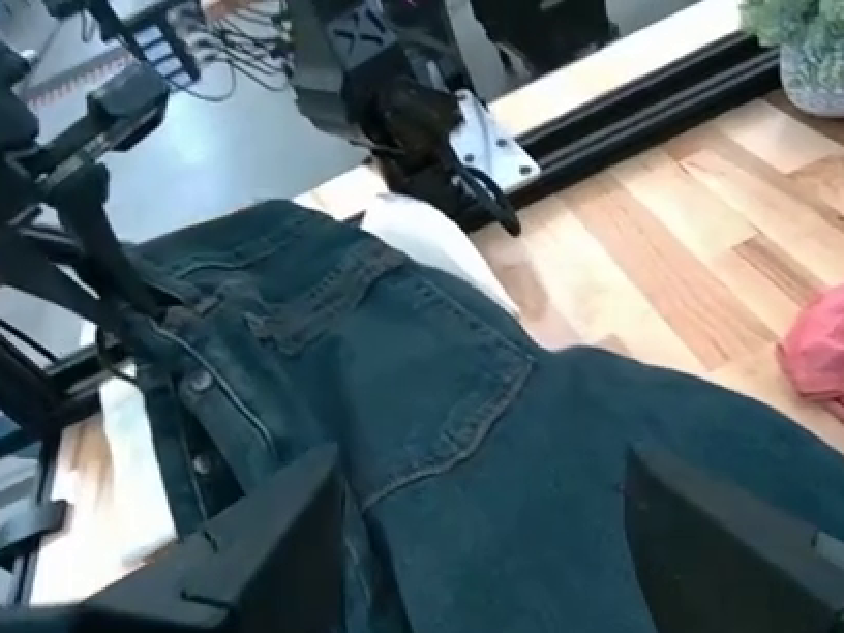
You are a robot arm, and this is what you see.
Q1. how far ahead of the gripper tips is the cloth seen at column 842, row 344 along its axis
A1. about 20.5 centimeters

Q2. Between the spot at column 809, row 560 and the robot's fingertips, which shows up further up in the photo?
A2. the robot's fingertips

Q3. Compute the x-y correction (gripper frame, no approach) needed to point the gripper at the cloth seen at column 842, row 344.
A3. 18.3 centimeters right, 4.2 centimeters down

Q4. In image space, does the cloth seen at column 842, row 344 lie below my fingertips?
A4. no

